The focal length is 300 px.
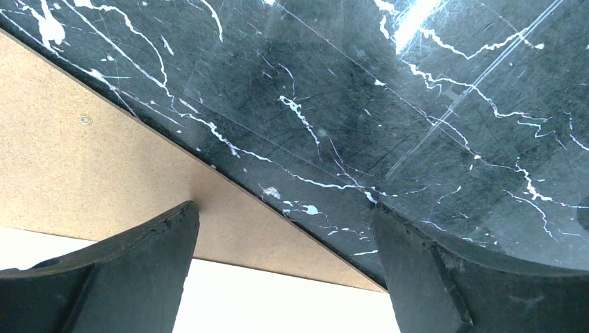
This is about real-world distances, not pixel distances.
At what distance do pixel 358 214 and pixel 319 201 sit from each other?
0.070 ft

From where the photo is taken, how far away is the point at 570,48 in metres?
0.110

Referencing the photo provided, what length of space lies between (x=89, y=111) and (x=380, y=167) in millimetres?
129

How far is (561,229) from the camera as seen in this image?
155 millimetres

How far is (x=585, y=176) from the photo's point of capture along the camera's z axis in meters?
0.139

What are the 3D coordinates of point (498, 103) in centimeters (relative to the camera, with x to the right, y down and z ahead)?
(8.6, -2.7, 12.1)

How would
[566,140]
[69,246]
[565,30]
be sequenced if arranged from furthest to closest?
[69,246]
[566,140]
[565,30]

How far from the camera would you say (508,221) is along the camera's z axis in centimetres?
15.3

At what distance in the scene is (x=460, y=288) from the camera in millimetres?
73

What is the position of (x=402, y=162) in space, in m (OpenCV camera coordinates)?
(0.052, -0.003, 0.137)

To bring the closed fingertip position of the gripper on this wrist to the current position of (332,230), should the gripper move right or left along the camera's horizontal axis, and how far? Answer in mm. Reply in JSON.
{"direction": "right", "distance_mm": 25}

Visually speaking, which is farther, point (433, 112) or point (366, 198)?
point (366, 198)

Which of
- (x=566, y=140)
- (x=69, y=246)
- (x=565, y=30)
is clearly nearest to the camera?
(x=565, y=30)

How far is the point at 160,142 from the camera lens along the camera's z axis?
0.133 meters

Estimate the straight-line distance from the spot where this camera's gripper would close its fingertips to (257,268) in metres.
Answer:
0.050

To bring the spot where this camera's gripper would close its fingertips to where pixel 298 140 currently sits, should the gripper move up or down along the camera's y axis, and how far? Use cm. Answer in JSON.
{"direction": "up", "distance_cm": 3.0}

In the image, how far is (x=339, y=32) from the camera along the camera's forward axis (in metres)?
0.109

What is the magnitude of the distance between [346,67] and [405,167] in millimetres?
55

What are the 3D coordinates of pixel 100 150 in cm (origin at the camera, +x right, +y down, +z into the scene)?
(-8.6, -0.8, 13.6)

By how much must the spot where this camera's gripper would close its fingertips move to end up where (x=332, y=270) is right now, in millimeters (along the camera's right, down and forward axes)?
(27, 41, 24)

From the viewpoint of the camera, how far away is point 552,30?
10.7cm

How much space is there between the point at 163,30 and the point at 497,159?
0.495 feet

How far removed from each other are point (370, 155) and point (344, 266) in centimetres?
7.1

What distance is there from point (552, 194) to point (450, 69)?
0.289 ft

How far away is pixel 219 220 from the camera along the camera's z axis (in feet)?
0.513

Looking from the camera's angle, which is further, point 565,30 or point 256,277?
point 256,277

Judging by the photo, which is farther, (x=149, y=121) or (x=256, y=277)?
(x=256, y=277)
